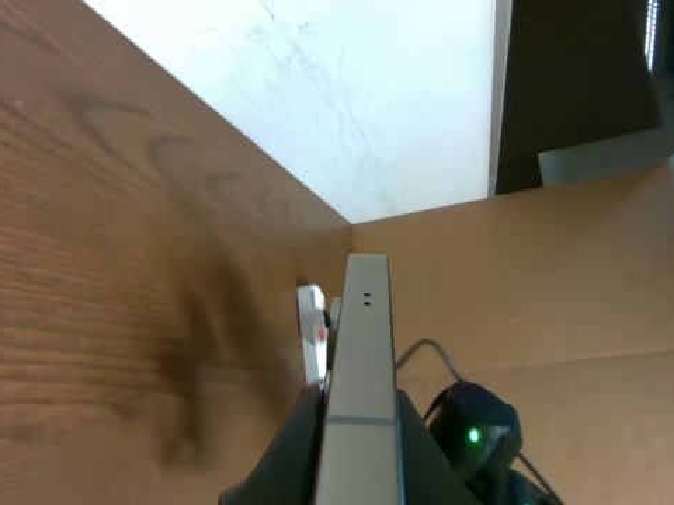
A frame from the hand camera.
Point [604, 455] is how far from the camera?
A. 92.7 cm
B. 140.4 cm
A

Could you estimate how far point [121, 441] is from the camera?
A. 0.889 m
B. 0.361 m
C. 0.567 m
B

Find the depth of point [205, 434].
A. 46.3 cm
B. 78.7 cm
A

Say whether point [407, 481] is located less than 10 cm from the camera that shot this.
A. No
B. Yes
B

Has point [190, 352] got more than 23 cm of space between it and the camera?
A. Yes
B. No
A

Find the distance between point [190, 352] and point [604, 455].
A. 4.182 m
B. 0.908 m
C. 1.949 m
B

